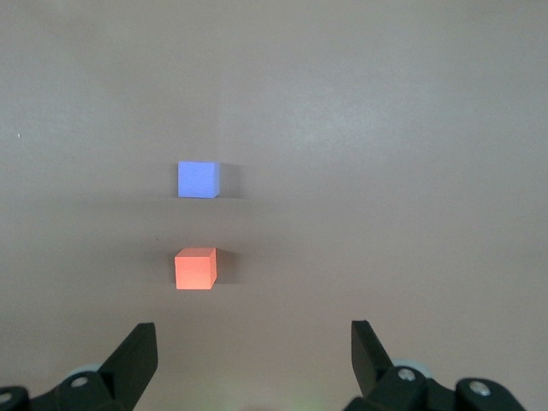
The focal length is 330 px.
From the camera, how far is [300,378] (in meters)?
0.683

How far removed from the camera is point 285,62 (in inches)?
23.02

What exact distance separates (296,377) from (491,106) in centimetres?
64.2

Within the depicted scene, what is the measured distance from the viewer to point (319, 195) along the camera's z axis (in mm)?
622

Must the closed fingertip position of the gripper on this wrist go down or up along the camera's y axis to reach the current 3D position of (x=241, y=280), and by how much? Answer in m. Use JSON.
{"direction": "down", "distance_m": 0.084}

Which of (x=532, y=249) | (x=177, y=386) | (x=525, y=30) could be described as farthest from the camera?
(x=177, y=386)

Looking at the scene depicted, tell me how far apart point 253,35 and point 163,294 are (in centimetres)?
51.5

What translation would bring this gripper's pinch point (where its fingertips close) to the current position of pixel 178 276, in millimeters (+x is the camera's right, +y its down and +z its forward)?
(-162, 63, 421)

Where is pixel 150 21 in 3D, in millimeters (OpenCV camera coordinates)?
(-221, -325, 577)

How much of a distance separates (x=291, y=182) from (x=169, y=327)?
38.1 centimetres

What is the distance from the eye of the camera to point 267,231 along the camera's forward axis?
634 mm

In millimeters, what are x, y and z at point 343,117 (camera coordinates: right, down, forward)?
(122, -161, 599)

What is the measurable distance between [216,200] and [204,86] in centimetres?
20.7

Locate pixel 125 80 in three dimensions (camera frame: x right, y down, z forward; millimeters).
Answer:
(-272, -227, 593)

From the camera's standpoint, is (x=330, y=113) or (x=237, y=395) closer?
(x=330, y=113)

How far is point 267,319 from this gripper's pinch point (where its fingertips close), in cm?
52.6

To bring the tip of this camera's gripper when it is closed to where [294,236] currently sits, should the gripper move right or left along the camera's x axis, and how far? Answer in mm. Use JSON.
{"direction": "right", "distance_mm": 45}

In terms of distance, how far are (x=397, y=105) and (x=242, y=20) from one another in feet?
1.027

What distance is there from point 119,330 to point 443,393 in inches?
27.72

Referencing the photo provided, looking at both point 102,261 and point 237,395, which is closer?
point 102,261

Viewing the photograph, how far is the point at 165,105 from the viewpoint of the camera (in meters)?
0.599

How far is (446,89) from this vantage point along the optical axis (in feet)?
1.931

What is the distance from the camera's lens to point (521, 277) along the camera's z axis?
0.643 metres

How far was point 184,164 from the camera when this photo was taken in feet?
1.818

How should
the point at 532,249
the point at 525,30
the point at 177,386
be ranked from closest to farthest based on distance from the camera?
the point at 525,30, the point at 532,249, the point at 177,386

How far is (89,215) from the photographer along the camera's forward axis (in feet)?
2.074

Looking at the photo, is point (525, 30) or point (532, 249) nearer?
point (525, 30)
